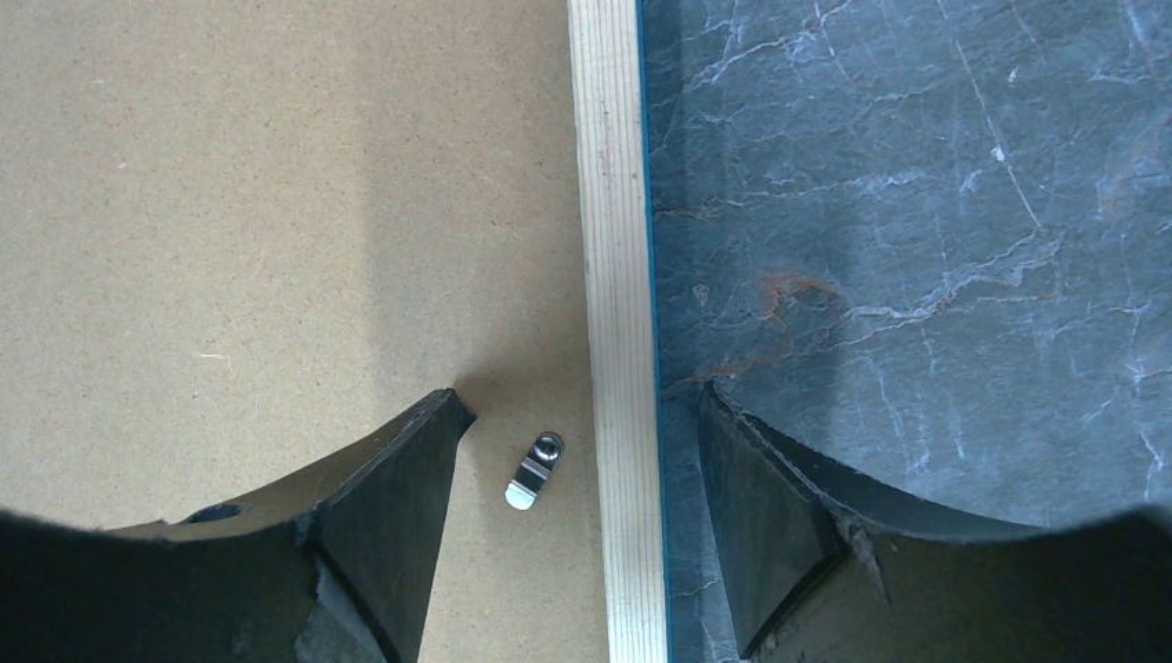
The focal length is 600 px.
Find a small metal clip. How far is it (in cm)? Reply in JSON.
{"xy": [531, 477], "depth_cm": 15.3}
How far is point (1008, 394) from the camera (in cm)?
14.1
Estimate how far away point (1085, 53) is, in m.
0.128
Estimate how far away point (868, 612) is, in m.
0.060
